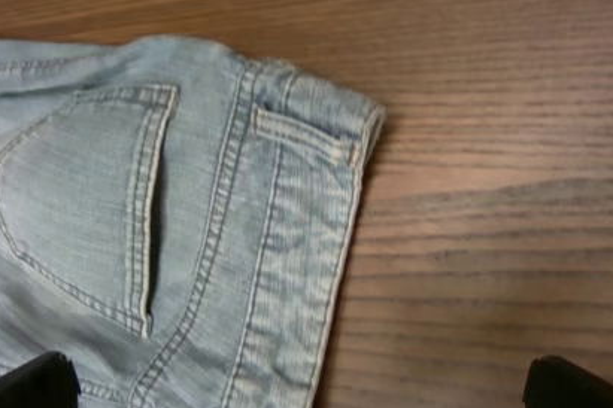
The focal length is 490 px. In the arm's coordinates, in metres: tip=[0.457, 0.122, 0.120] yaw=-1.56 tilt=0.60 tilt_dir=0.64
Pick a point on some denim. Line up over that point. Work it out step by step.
Denim: at (93, 195)
Spot straight below the gripper: (411, 295)
Error right in the picture ≈ -0.187 m
Error up in the picture ≈ 0.048 m
Picture right, in the arm's axes = (cos(yaw), sin(yaw)) = (cos(-1.56), sin(-1.56)) = (0.011, -1.000)
Picture up, in the arm's axes = (-sin(yaw), cos(yaw)) = (1.000, 0.011)
Move = error right · picture right + error up · picture up = -0.187 · (0.011, -1.000) + 0.048 · (1.000, 0.011) = (0.046, 0.188) m
Target = tip + move = (0.457, 0.122) + (0.046, 0.188) = (0.503, 0.310) m
Length of the move = √(0.046² + 0.188²) = 0.194 m
Lined up already (within 0.02 m)? 0.194 ≥ 0.02, so no
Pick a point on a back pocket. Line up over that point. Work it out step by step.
Back pocket: at (73, 170)
Spot straight below the gripper: (411, 295)
Error right in the picture ≈ -0.205 m
Error up in the picture ≈ 0.064 m
Picture right, in the arm's axes = (cos(yaw), sin(yaw)) = (cos(-1.56), sin(-1.56)) = (0.011, -1.000)
Picture up, in the arm's axes = (-sin(yaw), cos(yaw)) = (1.000, 0.011)
Move = error right · picture right + error up · picture up = -0.205 · (0.011, -1.000) + 0.064 · (1.000, 0.011) = (0.062, 0.206) m
Target = tip + move = (0.457, 0.122) + (0.062, 0.206) = (0.519, 0.328) m
Length of the move = √(0.062² + 0.206²) = 0.215 m
Lined up already (within 0.02 m)? 0.215 ≥ 0.02, so no
